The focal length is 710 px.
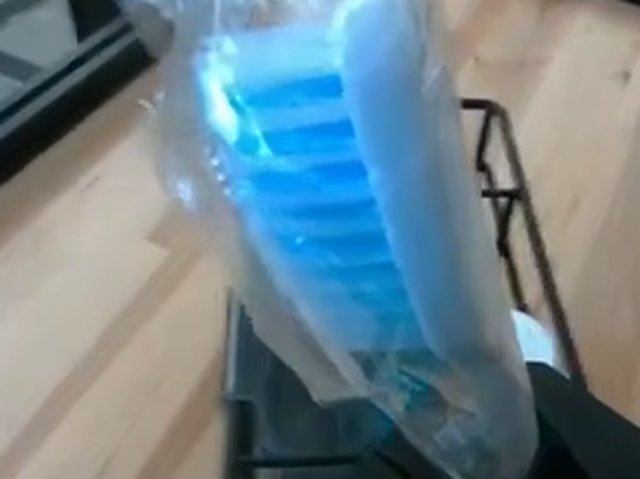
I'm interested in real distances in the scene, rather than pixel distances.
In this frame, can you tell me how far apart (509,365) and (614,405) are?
8.02 inches

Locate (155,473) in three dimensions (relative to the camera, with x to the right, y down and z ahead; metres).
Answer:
(-0.053, 0.077, 0.239)

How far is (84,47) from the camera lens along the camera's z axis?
381 millimetres

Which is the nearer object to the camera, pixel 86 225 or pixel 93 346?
pixel 93 346

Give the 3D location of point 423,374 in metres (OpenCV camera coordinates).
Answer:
(0.011, 0.014, 0.072)

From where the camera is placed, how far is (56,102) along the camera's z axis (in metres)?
0.349

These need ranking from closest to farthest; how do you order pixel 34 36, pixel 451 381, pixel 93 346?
1. pixel 451 381
2. pixel 93 346
3. pixel 34 36

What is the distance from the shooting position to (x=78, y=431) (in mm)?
250

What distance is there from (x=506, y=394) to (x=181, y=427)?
19.4cm

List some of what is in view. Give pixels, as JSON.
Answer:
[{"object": "clear wrapper", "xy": [320, 168]}]

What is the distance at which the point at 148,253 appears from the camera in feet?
1.001

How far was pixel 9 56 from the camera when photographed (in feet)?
5.987

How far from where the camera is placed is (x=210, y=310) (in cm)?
28.5

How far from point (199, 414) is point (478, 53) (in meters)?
0.266

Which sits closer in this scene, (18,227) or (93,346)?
(93,346)

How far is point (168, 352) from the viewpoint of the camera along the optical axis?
0.271 m

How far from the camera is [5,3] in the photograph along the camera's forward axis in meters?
1.988
